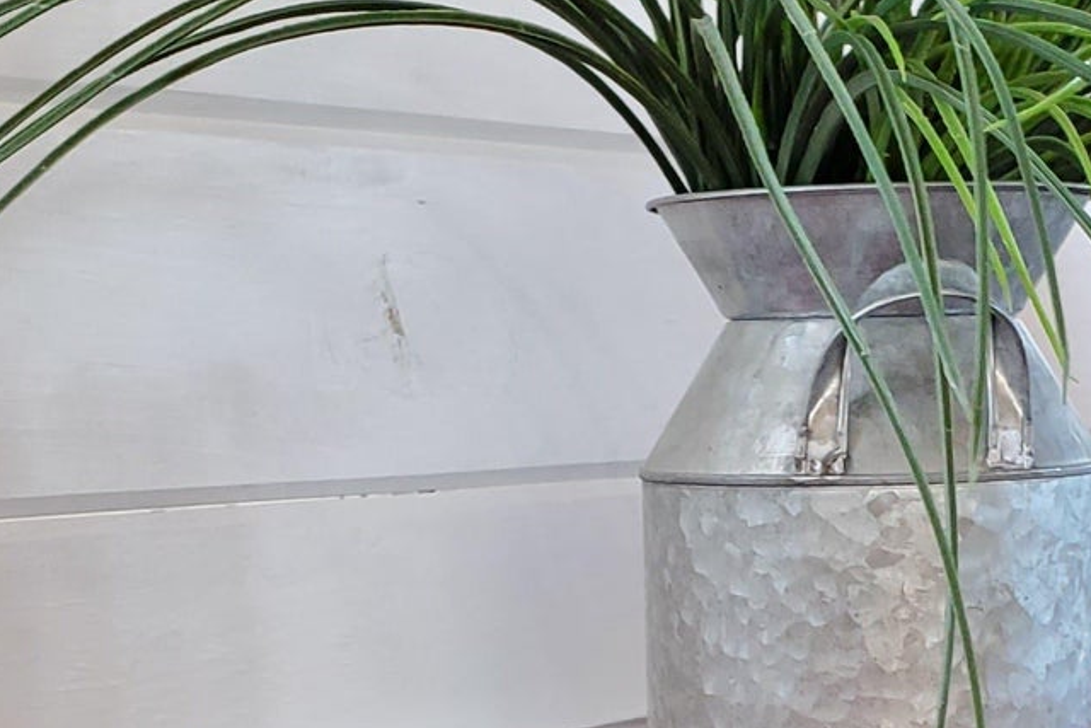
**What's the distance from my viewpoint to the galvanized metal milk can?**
107.5 centimeters

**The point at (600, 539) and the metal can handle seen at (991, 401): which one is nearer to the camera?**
The metal can handle seen at (991, 401)

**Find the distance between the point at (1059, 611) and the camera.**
110.2 centimeters

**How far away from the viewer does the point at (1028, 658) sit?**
109.2 centimeters

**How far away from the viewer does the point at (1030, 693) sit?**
109.5 centimeters

